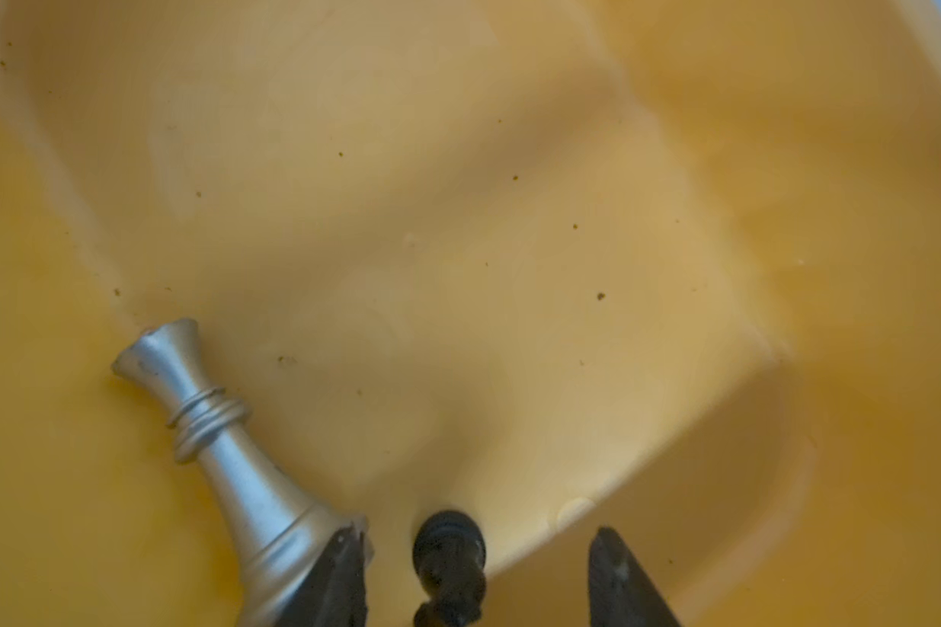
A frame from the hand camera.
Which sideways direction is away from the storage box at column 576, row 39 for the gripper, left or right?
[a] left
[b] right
a
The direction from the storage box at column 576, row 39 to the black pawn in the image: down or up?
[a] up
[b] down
b
